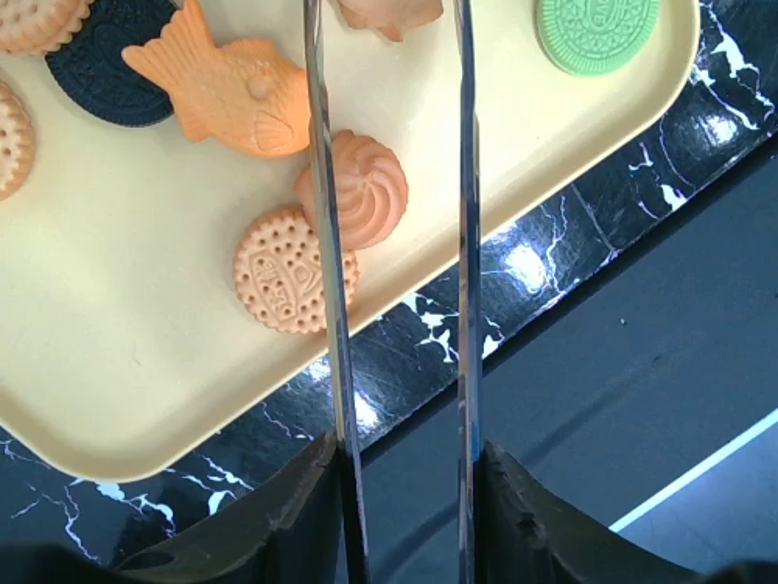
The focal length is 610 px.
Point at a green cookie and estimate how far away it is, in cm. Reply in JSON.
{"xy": [598, 27], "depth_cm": 21.7}
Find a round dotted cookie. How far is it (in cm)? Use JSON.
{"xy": [291, 270], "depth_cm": 23.1}
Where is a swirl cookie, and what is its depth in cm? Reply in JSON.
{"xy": [357, 187], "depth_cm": 21.4}
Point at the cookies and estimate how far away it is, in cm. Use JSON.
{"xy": [224, 94], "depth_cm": 19.3}
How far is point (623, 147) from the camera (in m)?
0.25
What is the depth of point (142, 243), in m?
0.23
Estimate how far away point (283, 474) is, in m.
0.11
